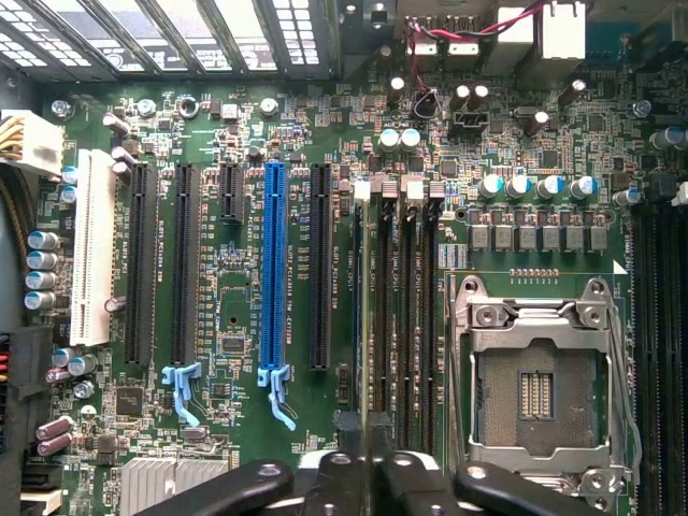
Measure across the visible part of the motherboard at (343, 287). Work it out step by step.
Physical size ≈ 27.3 cm
Edge pixels: (32, 288), (637, 287)
Size in the image = √((637 - 32)² + (288 - 287)²) = 605 px
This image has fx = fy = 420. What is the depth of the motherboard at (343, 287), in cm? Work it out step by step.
Depth = focal length · physical size / size in the image = 420 · 27.3 / 605 = 19.0 cm
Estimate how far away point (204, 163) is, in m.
0.20
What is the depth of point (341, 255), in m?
0.19
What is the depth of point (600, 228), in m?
0.19
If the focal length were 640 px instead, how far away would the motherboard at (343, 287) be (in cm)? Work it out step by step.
Depth = focal length · physical size / size in the image = 640 · 27.3 / 605 = 28.9 cm
